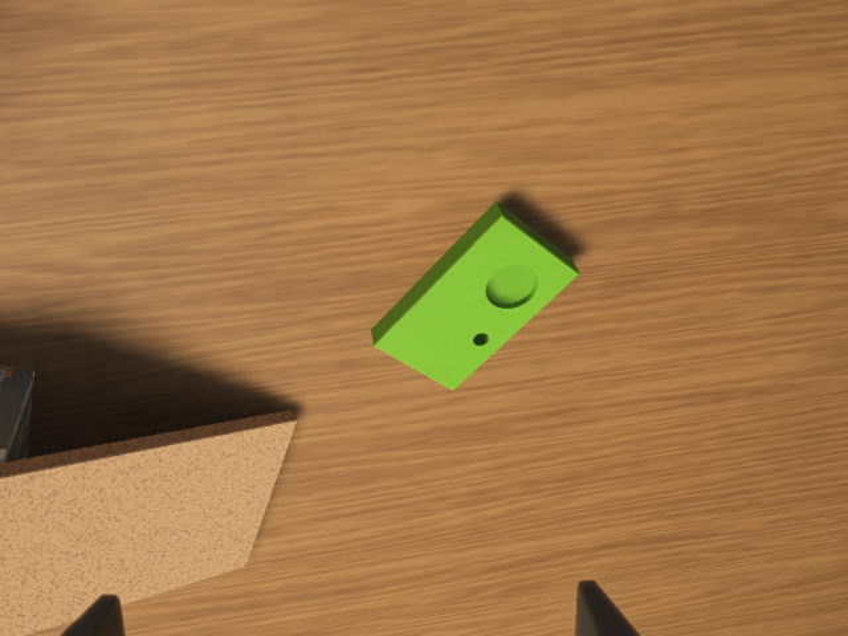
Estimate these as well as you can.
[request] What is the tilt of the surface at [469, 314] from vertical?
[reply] Approximately 90°
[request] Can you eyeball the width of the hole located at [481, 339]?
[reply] Approximately 0.7 centimeters
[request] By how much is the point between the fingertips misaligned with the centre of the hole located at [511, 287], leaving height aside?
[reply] Approximately 8.9 centimeters
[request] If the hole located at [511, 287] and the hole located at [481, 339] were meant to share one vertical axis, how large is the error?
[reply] Approximately 2.6 centimeters
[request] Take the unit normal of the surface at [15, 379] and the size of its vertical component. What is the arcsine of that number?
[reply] Approximately 0°
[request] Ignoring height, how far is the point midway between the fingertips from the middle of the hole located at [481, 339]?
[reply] Approximately 9.8 centimeters
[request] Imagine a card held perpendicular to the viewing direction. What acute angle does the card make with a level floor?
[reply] Approximately 39°
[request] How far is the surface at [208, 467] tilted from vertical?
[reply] Approximately 66°
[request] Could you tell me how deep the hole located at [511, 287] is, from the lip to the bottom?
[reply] Approximately 0.3 centimeters
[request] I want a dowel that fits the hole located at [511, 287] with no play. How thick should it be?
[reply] Approximately 2.0 centimeters
